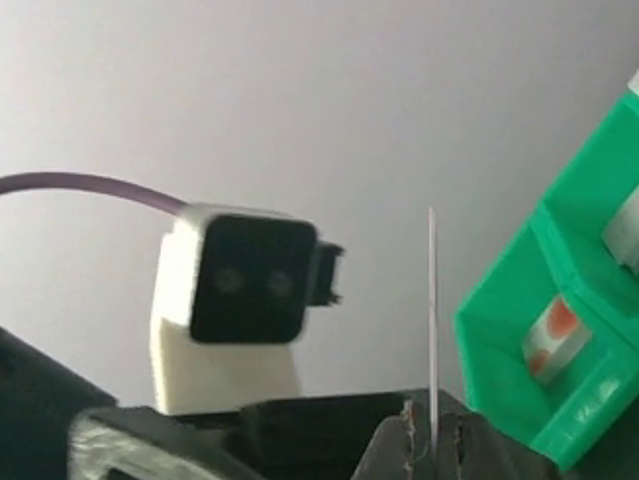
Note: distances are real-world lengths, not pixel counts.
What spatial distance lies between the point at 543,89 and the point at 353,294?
11.18 inches

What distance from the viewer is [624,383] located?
475 millimetres

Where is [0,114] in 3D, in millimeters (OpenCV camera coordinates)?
(-270, -108, 684)

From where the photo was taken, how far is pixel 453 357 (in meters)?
0.766

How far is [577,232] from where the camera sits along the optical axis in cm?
58.2

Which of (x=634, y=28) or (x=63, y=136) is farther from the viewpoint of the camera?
(x=634, y=28)

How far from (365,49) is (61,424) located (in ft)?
1.729

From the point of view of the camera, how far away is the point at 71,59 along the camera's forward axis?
0.689 meters

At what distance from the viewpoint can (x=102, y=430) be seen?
197 millimetres

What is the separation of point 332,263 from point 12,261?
507 mm

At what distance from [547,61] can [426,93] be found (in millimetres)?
135

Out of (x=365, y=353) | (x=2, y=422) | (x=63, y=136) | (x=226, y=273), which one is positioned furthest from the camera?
(x=365, y=353)

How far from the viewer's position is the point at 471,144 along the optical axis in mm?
749

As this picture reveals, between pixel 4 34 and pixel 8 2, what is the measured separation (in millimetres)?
27

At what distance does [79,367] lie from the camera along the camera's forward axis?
715 millimetres

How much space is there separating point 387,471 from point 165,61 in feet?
2.181

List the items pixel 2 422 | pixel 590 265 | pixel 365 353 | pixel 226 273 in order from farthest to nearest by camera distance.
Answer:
1. pixel 365 353
2. pixel 590 265
3. pixel 2 422
4. pixel 226 273

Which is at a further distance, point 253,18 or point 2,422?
point 253,18

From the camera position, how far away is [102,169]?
0.701 m

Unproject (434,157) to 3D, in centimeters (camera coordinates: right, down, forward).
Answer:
(11.3, -8.1, 74.4)

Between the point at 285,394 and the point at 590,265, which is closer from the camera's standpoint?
the point at 285,394

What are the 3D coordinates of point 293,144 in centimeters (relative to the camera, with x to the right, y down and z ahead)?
(-2.3, -9.0, 72.4)

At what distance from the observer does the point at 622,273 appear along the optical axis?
0.549 m
